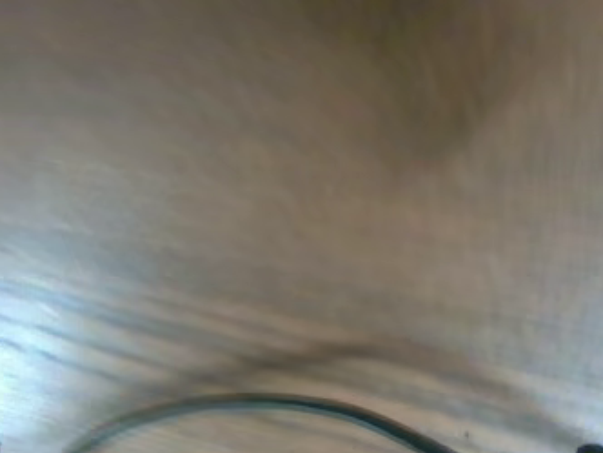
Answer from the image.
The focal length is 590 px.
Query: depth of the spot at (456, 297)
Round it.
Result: 0.16m
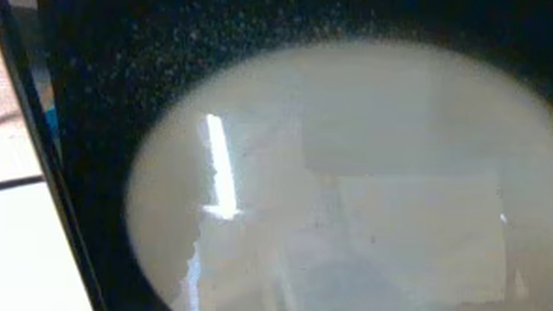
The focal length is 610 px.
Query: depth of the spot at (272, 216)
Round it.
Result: 0.07m
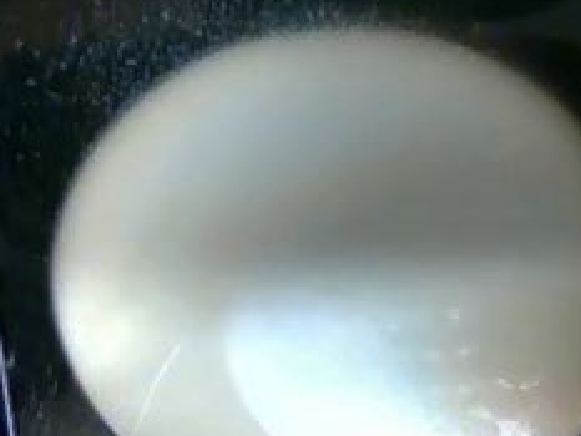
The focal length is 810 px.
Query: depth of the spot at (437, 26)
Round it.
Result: 0.06m
